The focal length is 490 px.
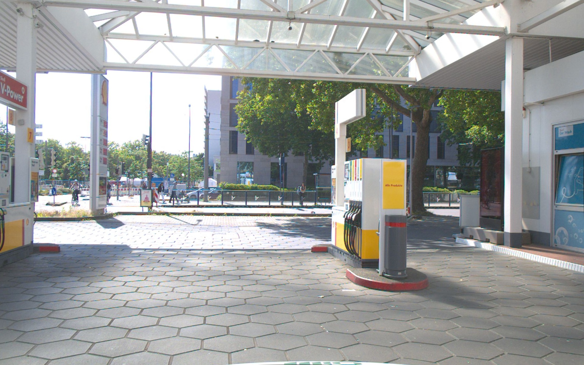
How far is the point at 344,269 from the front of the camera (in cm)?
885

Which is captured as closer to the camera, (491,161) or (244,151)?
(491,161)

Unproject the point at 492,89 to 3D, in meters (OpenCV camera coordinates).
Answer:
(7.25, -3.16, 18.21)

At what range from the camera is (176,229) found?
17.0 metres

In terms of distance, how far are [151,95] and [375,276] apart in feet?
71.2

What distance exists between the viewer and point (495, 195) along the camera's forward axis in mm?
12882

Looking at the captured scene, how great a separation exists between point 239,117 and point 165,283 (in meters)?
54.2

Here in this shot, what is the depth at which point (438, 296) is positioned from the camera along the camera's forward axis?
6.85 meters

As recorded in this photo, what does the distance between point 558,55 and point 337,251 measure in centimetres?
843

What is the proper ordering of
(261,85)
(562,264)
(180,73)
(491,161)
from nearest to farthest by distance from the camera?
(562,264)
(491,161)
(180,73)
(261,85)

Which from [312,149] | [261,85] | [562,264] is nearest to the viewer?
[562,264]

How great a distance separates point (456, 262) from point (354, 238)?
8.45ft

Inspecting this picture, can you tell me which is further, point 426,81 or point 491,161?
point 426,81

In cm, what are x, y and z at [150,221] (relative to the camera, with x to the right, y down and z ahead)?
(-591, 160, 1981)

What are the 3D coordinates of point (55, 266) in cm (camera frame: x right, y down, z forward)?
(-434, 149, 883)

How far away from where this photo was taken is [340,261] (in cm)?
981

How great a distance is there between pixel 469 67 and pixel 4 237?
1292cm

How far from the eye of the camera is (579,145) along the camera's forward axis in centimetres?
1091

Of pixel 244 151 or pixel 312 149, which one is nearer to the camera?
pixel 312 149

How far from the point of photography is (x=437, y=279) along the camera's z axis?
812 cm

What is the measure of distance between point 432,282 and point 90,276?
5.53 m

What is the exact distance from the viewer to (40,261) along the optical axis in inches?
369

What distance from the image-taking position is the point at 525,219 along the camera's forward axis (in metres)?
12.8
